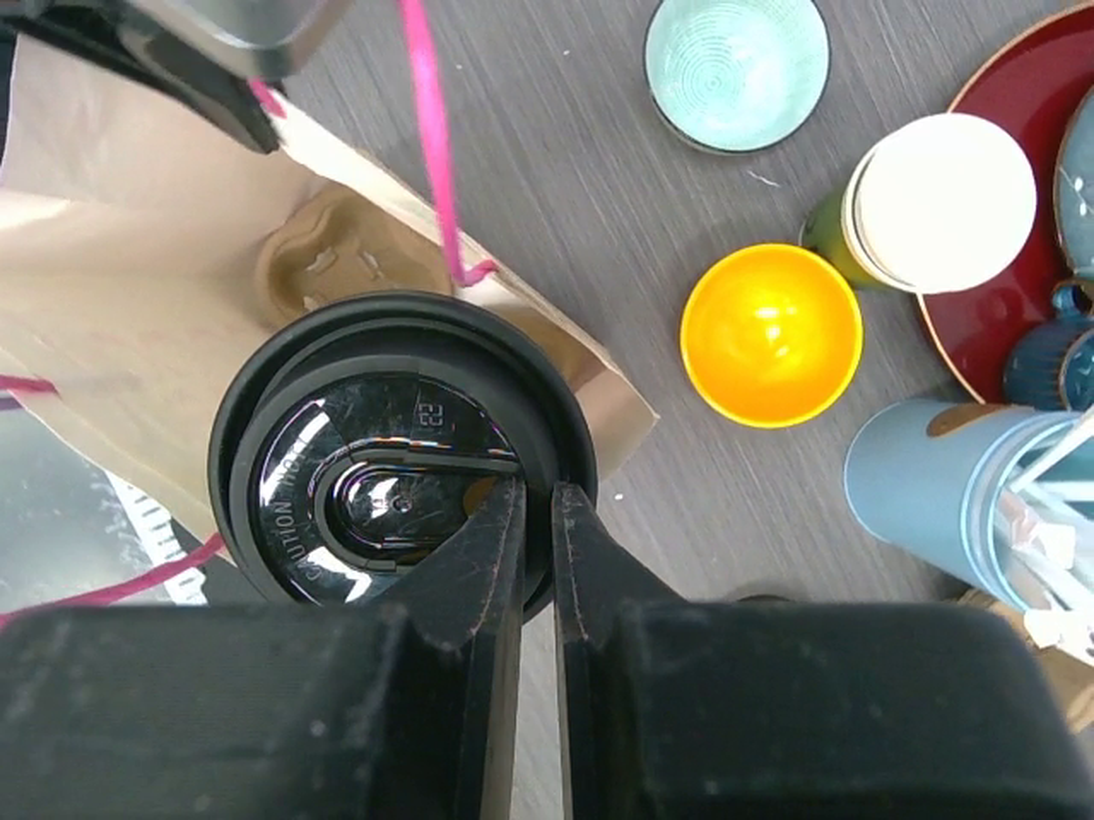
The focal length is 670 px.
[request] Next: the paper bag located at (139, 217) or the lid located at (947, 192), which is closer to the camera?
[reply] The paper bag is closer to the camera.
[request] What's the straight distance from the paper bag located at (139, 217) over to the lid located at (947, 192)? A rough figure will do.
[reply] Roughly 37 centimetres.
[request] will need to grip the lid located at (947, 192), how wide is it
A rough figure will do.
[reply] Close to 9 centimetres.
